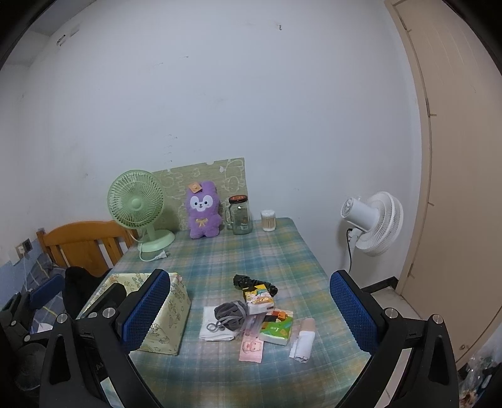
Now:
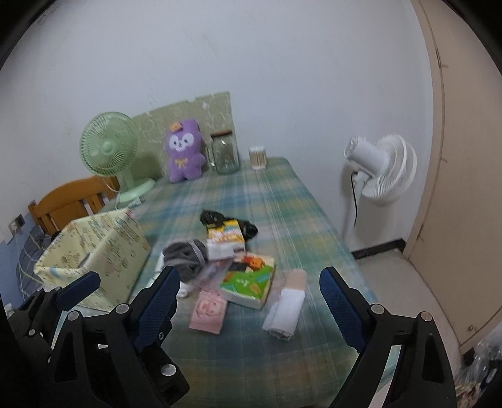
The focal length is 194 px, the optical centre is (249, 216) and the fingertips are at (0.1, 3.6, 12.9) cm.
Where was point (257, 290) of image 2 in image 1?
[284, 333]
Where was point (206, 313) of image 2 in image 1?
[250, 350]
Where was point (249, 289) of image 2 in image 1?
[280, 333]
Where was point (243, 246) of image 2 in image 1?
[273, 304]
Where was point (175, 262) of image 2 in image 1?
[228, 318]
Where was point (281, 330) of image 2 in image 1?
[302, 356]
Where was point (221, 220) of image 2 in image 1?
[251, 283]
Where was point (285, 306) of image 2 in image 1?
[302, 342]
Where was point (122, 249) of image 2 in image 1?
[176, 306]
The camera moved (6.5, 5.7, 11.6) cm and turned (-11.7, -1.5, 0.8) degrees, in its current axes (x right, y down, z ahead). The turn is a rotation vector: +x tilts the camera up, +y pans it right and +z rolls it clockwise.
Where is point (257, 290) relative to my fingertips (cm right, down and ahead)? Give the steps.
Match in image 1: (284, 333)
Lens distortion: too large to triangulate
Estimated depth: about 21.3 cm
Right of the camera: about 0.9 cm
Down from the camera: about 8.6 cm
From the fingertips = (right, down, depth) - fingertips = (0.9, 8.6, 21.3) - (0.1, 3.6, 12.9) = (0.8, 5.0, 8.4) cm
Between the fingers? no
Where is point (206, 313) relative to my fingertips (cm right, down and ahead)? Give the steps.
Match in image 1: (250, 350)
Lens distortion: too large to triangulate
Estimated depth: about 21.1 cm
Right of the camera: about -5.3 cm
Down from the camera: about 11.9 cm
From the fingertips = (right, down, depth) - fingertips = (-5.3, 11.9, 21.1) - (0.1, 3.6, 12.9) = (-5.4, 8.3, 8.2) cm
Between the fingers? no
